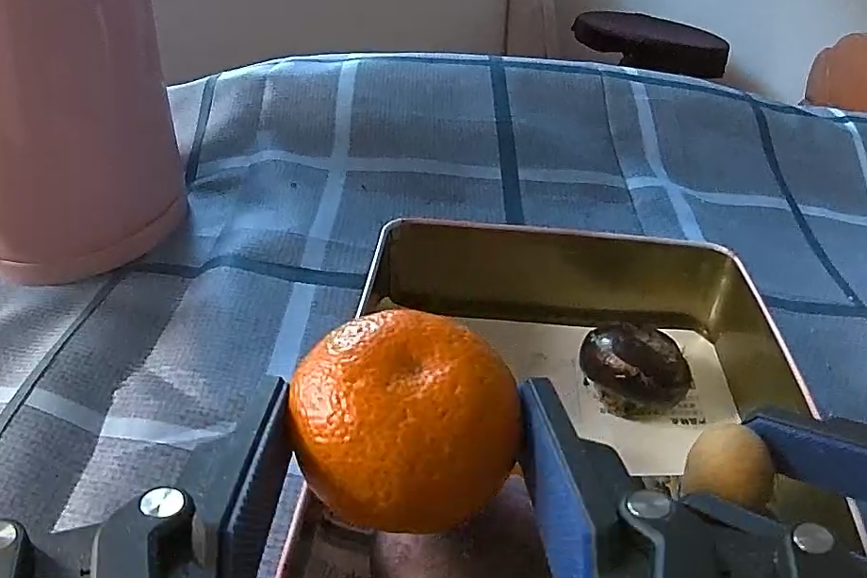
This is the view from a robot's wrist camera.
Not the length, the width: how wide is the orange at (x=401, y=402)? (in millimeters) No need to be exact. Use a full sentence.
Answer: Edge to edge, the orange at (x=401, y=402) spans 43 mm.
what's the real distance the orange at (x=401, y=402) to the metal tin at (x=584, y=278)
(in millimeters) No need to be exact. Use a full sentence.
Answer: A straight line from the orange at (x=401, y=402) to the metal tin at (x=584, y=278) would be 157 mm long.
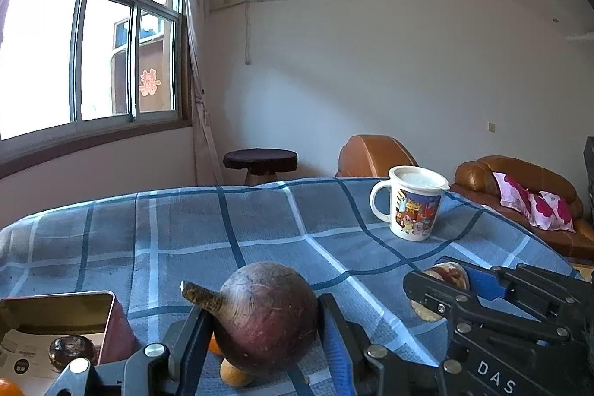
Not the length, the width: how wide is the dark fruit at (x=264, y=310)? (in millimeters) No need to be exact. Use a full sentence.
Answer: Edge to edge, the dark fruit at (x=264, y=310) spans 44 mm.
